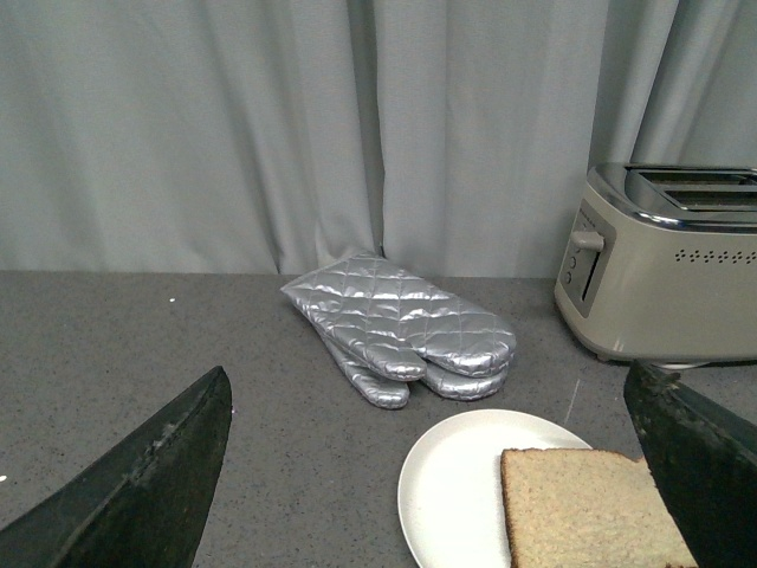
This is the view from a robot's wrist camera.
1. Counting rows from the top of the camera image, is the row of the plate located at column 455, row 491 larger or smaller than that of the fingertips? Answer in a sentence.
The row number is larger for the plate located at column 455, row 491.
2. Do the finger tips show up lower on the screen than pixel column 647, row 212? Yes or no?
Yes.
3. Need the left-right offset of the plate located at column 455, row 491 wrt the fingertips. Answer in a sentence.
The lateral move that lines the hand up with the plate is 56 mm right.
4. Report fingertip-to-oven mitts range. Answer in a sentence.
The distance separating the oven mitts from the fingertips is 444 mm.
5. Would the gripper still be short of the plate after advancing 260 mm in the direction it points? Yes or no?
No.
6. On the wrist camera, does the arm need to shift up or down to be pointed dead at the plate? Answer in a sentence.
Seen from the hand camera, aiming at the plate calls for a shift down.
